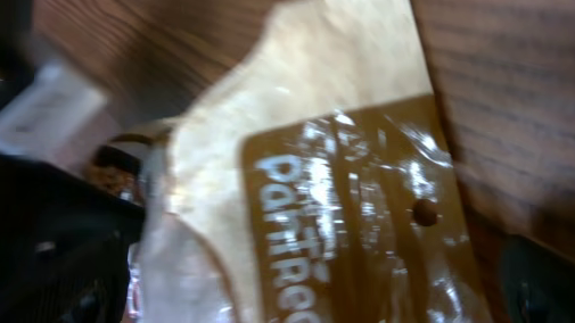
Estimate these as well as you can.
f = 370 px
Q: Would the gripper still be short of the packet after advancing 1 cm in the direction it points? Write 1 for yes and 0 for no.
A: 1
